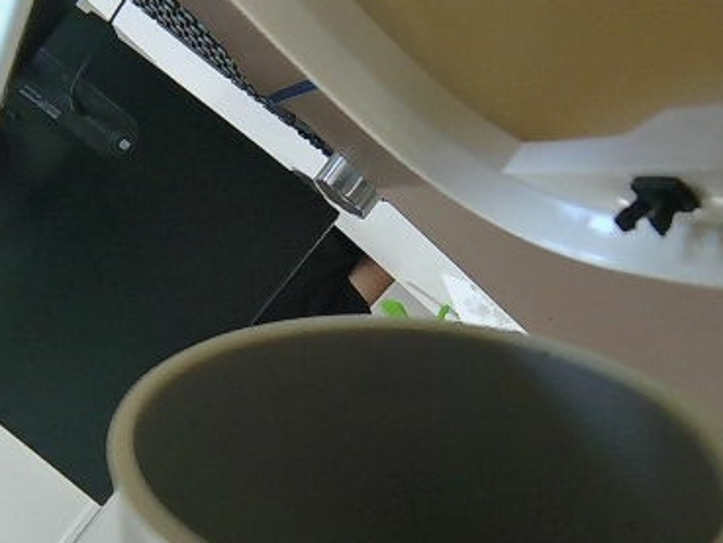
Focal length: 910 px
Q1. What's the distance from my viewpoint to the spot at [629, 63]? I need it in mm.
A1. ~175 millimeters

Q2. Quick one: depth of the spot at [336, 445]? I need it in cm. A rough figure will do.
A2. ~14 centimeters

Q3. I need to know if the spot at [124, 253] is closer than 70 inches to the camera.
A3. yes

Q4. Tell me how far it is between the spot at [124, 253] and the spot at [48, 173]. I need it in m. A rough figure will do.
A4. ~0.09 meters

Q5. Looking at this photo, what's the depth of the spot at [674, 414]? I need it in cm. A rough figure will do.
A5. ~13 centimeters

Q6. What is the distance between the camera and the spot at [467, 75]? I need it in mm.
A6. ~196 millimeters

